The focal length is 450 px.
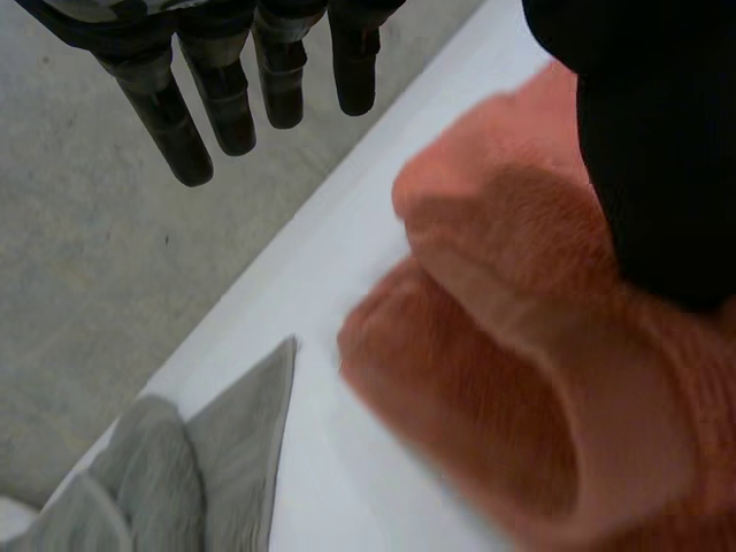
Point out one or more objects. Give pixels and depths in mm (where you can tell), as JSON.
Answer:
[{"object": "towel", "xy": [496, 391]}, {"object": "crumpled grey cloth", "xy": [174, 484], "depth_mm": 243}]

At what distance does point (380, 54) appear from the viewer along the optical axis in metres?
0.636

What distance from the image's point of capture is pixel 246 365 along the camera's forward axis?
33.4 cm

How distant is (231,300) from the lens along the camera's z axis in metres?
0.543

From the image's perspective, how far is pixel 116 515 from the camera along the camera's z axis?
248mm

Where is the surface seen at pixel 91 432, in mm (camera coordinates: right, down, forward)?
(-356, 197, 574)

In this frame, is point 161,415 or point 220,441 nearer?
point 220,441

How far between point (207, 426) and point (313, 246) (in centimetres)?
19.2

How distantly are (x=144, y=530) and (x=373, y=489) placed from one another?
13.7cm

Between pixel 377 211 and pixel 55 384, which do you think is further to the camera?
pixel 55 384

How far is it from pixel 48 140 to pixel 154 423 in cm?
38.7

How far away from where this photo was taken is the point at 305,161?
62.0 centimetres

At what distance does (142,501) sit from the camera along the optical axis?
246mm

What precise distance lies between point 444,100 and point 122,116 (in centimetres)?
37.6

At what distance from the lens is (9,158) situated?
1.628ft

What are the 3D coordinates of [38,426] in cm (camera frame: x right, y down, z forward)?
(-40.7, 18.0, 55.0)

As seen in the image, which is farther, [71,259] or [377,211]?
[71,259]

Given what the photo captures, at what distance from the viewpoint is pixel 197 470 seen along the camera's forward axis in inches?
10.08
